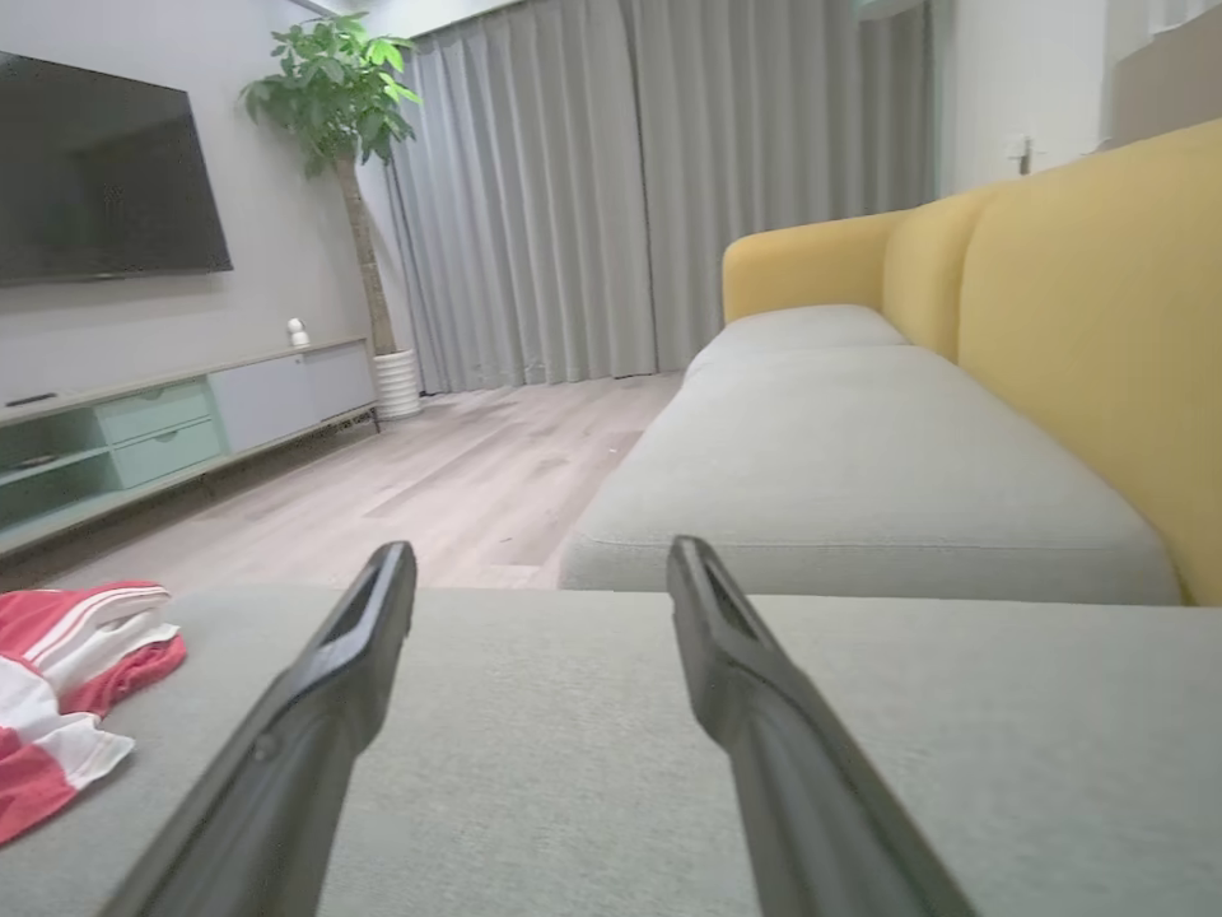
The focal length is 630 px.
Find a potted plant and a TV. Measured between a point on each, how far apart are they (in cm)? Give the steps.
Potted plant: pixel (331, 97), depth ≈ 300.1 cm
TV: pixel (31, 157), depth ≈ 199.9 cm
Offset in the image plane ≈ 107.8 cm
Depth offset = 300.1 - 199.9 = 100.2 cm
Straight-line distance = sqrt(offset in the image plane^2 + depth offset^2) = sqrt(107.8^2 + 100.2^2) = 147.2 cm
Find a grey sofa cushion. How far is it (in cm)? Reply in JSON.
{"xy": [863, 479], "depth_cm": 65.5}
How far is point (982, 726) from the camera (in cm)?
28.1
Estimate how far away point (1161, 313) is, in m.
0.58
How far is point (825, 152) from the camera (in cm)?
313.3
